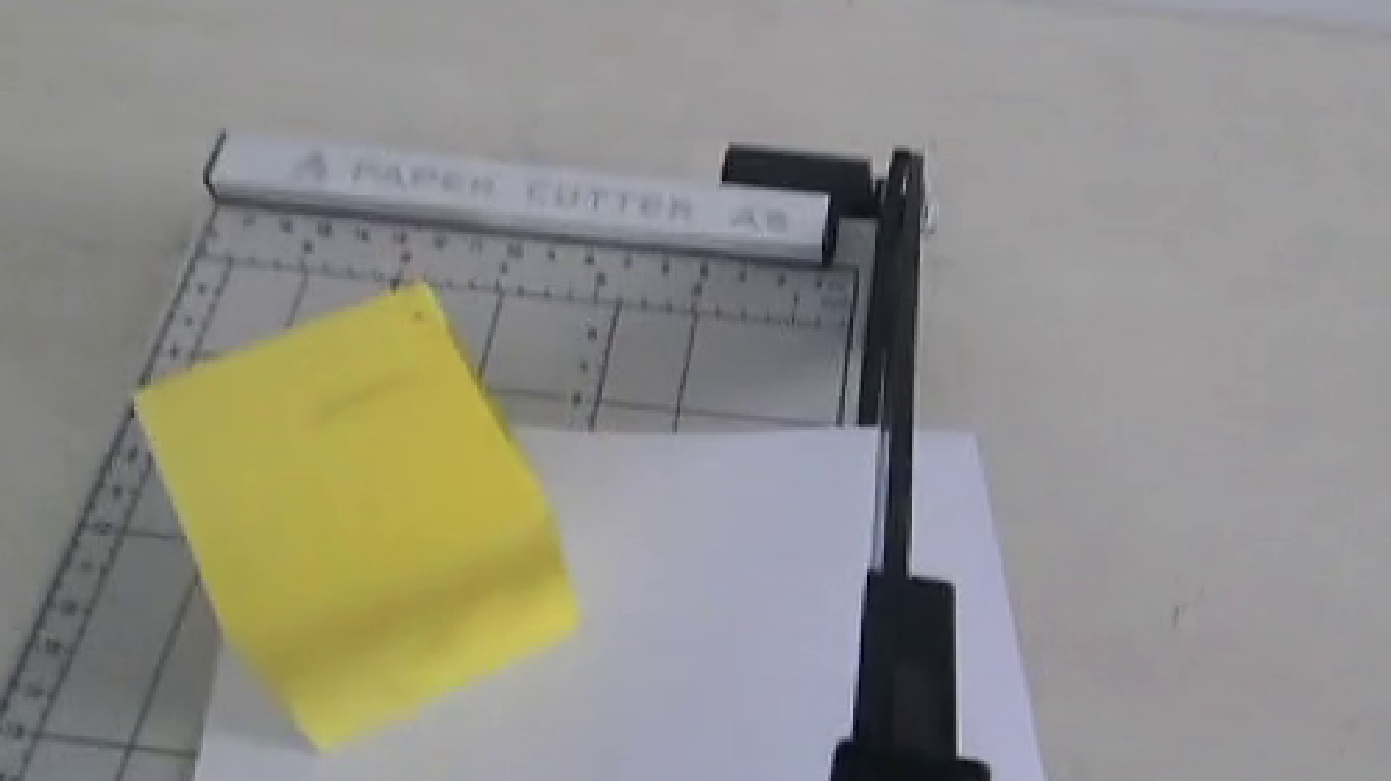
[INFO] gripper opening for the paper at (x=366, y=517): 0.060 meters
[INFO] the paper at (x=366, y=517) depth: 0.251 meters
